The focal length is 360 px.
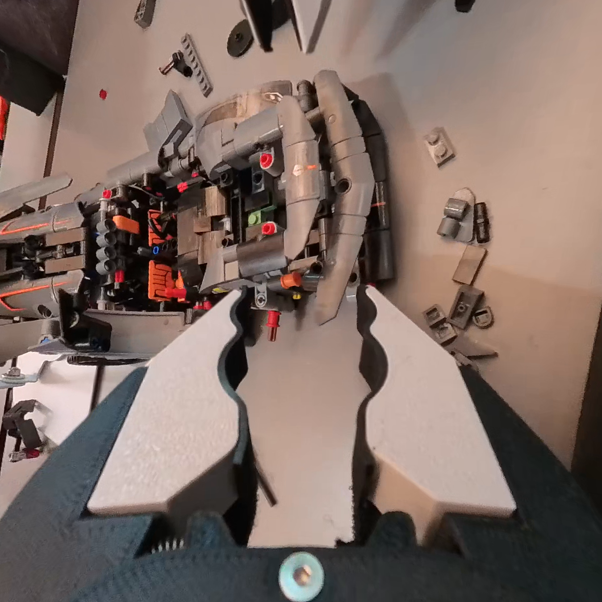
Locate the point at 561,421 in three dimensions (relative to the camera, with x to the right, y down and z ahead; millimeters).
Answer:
(94, 44, 126)

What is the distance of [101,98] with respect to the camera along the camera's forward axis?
1.202ft

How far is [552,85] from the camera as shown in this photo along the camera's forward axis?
147mm

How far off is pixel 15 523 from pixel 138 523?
0.065 ft

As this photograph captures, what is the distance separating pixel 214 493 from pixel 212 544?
0.013m

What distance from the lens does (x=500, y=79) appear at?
0.158m

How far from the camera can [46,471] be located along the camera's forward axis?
65 mm

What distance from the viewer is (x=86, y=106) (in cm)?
38.7

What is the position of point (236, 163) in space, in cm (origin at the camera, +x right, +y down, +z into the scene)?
(-3.0, -6.2, 17.1)

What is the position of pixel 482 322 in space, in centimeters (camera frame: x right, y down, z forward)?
(7.4, 1.0, 14.5)

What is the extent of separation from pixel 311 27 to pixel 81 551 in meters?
0.184

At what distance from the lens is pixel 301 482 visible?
7.16 inches

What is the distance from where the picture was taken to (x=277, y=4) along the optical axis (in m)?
0.231

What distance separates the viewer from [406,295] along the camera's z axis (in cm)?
16.7

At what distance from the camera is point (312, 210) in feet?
0.457
